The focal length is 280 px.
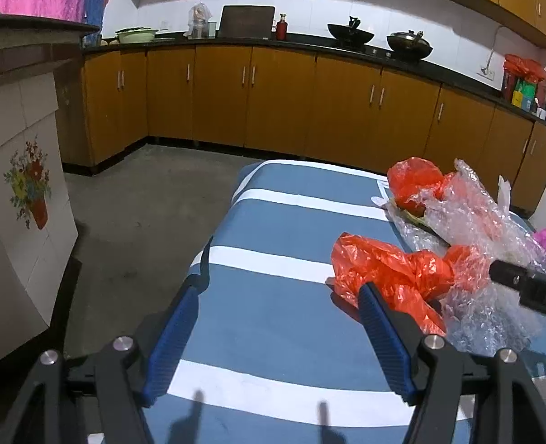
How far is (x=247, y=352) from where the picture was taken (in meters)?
0.18

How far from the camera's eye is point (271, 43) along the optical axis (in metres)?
1.33

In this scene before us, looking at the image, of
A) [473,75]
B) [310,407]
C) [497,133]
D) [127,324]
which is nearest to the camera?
[310,407]

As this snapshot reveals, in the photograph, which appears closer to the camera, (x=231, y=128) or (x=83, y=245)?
(x=83, y=245)

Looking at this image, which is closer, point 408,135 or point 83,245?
point 83,245

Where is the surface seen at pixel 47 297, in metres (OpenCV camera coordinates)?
(-0.558, 0.186, 0.500)

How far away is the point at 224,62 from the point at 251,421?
5.566 feet

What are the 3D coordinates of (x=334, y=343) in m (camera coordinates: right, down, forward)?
(0.045, 0.091, 0.190)

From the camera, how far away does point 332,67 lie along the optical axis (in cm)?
134.4

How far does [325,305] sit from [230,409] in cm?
11.6

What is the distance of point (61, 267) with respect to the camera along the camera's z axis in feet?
2.00

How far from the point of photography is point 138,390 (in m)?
0.06

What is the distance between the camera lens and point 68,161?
1.36 meters

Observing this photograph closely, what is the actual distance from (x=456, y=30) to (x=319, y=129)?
1440mm

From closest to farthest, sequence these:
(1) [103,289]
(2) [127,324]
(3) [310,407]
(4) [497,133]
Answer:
(3) [310,407], (2) [127,324], (1) [103,289], (4) [497,133]

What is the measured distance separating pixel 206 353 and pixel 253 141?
1.62 m

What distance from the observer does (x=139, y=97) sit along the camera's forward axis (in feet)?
5.08

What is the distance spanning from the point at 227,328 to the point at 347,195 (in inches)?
10.57

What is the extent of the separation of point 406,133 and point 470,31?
1190mm

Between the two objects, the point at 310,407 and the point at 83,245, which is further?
the point at 83,245

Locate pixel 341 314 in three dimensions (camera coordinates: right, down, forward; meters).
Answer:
(0.056, 0.076, 0.215)

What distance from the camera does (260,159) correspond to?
69.62 inches

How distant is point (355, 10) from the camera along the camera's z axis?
150.8 cm
